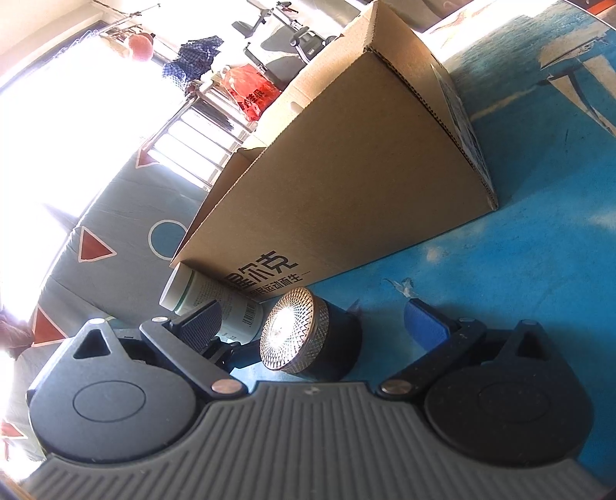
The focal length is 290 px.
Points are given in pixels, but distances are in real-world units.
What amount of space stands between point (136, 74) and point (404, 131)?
2531 mm

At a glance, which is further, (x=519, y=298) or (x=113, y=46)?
(x=113, y=46)

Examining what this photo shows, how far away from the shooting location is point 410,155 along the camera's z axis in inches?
5.12

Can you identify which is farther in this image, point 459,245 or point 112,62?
point 112,62

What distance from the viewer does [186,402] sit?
0.158 ft

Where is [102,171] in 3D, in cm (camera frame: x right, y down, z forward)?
(-136.0, -42.0, 148.1)

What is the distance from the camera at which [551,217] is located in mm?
110

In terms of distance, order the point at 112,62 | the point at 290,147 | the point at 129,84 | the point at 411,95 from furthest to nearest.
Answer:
the point at 129,84
the point at 112,62
the point at 290,147
the point at 411,95

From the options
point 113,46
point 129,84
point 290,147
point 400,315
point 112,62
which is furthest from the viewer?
point 129,84

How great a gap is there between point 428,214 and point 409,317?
0.209 feet

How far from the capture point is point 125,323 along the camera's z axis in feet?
3.649

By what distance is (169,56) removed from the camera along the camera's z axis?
1.917 meters

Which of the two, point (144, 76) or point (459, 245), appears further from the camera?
point (144, 76)

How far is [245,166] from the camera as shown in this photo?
44.6cm

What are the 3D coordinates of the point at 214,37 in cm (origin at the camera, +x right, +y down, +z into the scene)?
(-61.1, -124.7, 141.4)

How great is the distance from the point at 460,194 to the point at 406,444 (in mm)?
134

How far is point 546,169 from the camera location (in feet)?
0.406

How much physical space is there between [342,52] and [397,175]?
0.234 metres

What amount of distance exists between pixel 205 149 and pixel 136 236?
0.795 metres

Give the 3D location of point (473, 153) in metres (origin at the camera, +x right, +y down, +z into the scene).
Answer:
(0.091, -0.047, 0.140)

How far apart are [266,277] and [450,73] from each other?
306 millimetres

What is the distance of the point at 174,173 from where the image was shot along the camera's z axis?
153.9 cm

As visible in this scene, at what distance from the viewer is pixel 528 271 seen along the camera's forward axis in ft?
0.363
